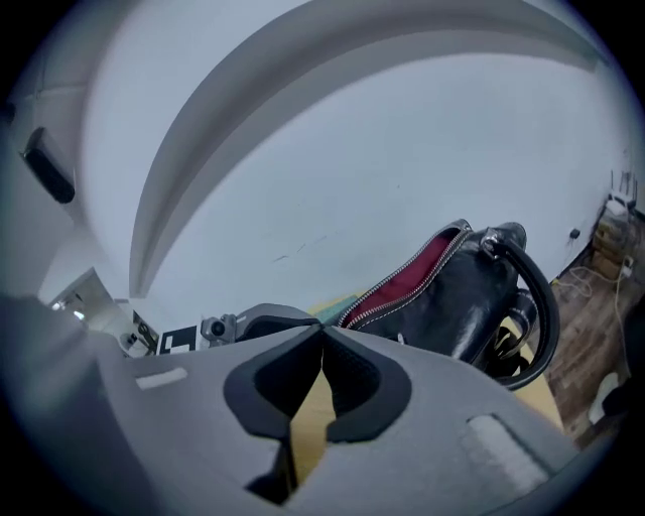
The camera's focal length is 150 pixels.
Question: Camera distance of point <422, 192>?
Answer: About 35.3 centimetres.

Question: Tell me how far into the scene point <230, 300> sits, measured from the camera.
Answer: About 73.1 centimetres.

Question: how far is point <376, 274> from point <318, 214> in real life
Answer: About 29.1 centimetres.

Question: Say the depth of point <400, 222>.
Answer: About 41.0 centimetres.

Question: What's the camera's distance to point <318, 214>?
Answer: About 43.6 centimetres.

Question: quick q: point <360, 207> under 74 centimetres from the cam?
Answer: Yes.

